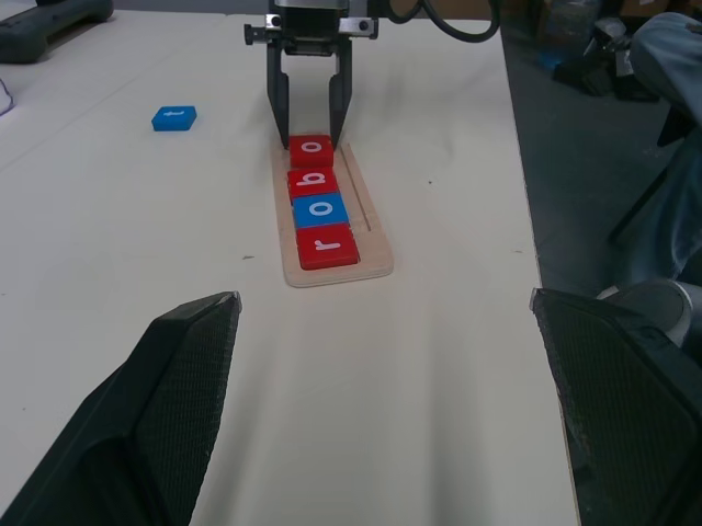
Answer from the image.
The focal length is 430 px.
grip width for the red block at pixel (325, 247) = 1.3 inches
the blue block at pixel (313, 210) depth estimate = 11.2 inches
measured depth of the wooden tray = 10.2 inches
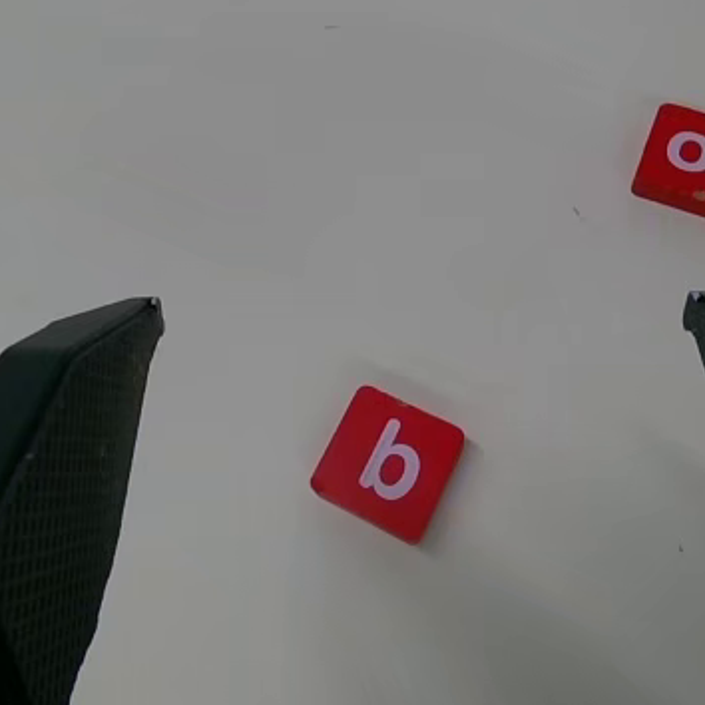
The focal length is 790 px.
the red block at pixel (389, 459) depth estimate = 7.7 inches
